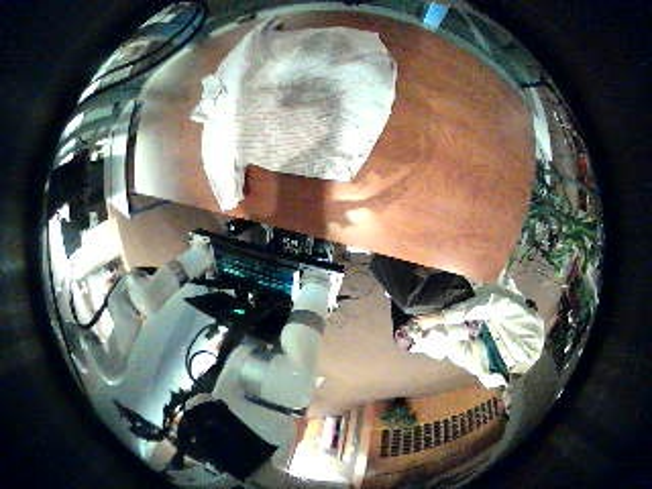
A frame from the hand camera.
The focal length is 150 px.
Looking at this photo, is the spot at (396, 121) farther from the camera than the spot at (284, 274)?
no
Which is the more distant of the spot at (312, 223) and the spot at (388, 290)?
spot at (388, 290)
Please report the distance between the lens and the spot at (312, 135). (in centimetres)
25.2
Where along the depth axis is the spot at (388, 284), counting from the camera? (in centimetres)
71.0
